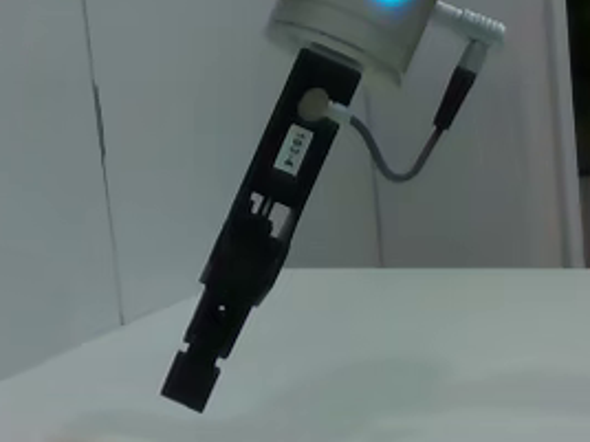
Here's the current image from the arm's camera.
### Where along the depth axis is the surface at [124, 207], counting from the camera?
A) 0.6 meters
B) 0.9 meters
B)

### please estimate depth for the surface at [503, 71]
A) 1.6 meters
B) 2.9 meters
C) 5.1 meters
A)

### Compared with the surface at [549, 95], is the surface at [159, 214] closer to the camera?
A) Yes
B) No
A)

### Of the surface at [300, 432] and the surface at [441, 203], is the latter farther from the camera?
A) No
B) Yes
B)

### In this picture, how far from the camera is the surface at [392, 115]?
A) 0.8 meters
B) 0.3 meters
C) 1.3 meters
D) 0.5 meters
C)

